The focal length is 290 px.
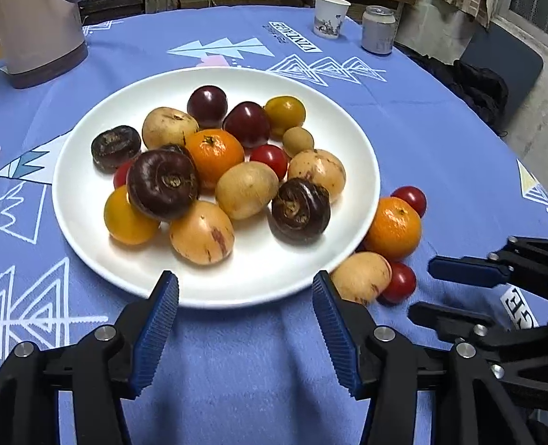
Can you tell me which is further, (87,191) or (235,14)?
(235,14)

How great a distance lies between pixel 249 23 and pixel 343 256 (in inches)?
21.19

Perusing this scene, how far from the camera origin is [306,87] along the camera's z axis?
0.275 m

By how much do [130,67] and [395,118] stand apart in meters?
0.374

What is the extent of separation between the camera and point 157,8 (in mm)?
1030

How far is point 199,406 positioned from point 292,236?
121 mm

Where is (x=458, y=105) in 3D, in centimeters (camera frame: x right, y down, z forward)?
(32.2, -19.0, 40.0)

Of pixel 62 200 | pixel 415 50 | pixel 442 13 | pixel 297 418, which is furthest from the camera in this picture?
pixel 415 50

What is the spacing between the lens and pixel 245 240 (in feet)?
0.648

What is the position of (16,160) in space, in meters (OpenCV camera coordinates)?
(-0.271, -0.062, 0.216)

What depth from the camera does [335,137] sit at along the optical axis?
0.846 feet

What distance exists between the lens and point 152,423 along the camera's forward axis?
0.125 m

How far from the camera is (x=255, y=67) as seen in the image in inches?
14.44

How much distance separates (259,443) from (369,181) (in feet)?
0.623

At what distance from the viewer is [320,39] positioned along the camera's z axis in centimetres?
48.1

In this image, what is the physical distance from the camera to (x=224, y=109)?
246 mm

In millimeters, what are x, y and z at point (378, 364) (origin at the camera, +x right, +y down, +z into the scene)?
(30, 40, 73)

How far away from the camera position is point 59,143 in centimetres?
23.8

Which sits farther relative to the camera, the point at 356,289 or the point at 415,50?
the point at 415,50

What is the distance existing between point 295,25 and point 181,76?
1.273ft

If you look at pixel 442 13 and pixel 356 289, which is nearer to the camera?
pixel 356 289

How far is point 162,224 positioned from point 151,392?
11.3 centimetres

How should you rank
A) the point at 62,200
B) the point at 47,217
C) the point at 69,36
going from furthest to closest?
the point at 69,36 > the point at 47,217 > the point at 62,200
